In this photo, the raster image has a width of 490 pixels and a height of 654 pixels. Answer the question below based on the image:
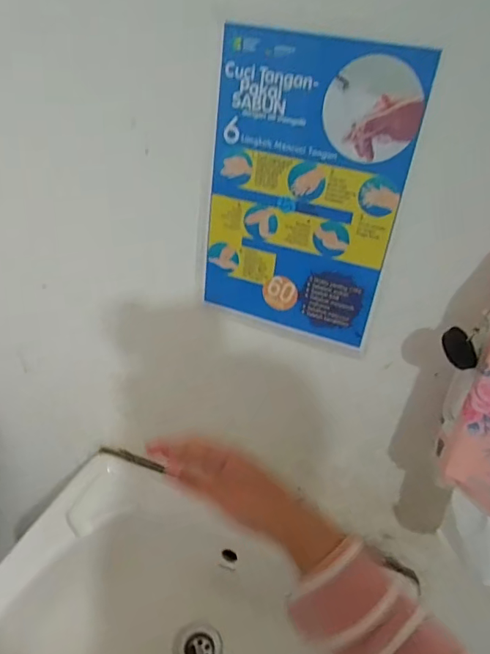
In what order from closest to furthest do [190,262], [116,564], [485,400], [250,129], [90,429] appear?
[485,400] → [250,129] → [190,262] → [116,564] → [90,429]

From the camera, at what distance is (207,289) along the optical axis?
566 mm

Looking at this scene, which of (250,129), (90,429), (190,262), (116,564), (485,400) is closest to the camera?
(485,400)

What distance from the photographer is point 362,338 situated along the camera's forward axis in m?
0.52

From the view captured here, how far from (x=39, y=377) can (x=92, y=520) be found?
0.767 ft

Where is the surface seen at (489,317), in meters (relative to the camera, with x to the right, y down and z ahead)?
(0.217, -0.008, 0.431)

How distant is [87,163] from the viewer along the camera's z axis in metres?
0.56

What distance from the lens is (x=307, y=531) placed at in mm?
390

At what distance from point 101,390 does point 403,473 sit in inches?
16.94

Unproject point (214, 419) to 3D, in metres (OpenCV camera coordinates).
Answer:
(-0.040, 0.124, 0.654)

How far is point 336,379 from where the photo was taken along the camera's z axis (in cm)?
56.2

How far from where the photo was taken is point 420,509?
1.944 feet

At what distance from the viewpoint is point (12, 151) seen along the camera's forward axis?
594mm

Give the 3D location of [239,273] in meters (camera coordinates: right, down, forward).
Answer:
(-0.007, -0.060, 0.541)

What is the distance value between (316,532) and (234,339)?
0.26 metres

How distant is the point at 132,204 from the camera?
0.56m

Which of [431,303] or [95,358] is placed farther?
[95,358]

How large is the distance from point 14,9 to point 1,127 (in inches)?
5.65

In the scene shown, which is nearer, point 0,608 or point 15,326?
point 0,608

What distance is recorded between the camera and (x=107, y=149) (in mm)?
546

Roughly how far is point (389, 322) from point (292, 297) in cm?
10.6

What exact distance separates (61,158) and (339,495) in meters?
0.54

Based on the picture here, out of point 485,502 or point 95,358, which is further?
point 95,358
